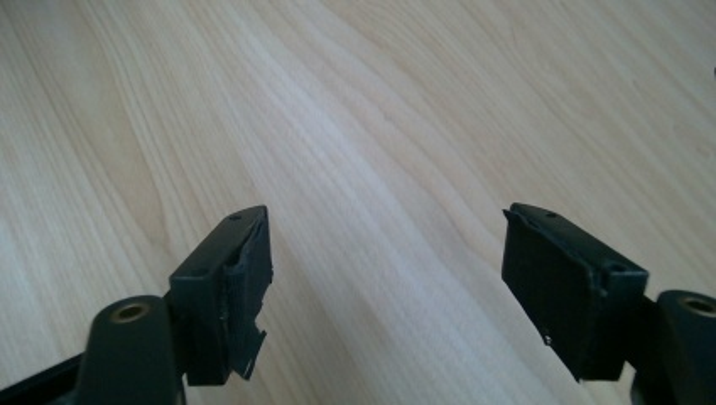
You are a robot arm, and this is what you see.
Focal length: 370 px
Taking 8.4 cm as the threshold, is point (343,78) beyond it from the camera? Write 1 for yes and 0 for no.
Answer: 1
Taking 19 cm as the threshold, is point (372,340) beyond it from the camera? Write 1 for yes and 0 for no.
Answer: 0
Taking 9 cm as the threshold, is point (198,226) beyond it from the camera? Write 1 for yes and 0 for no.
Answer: 1
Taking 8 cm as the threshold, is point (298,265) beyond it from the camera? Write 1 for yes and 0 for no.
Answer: 1
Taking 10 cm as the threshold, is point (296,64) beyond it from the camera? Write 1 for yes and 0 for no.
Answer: 1
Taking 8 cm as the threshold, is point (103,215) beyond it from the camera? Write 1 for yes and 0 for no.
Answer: 1
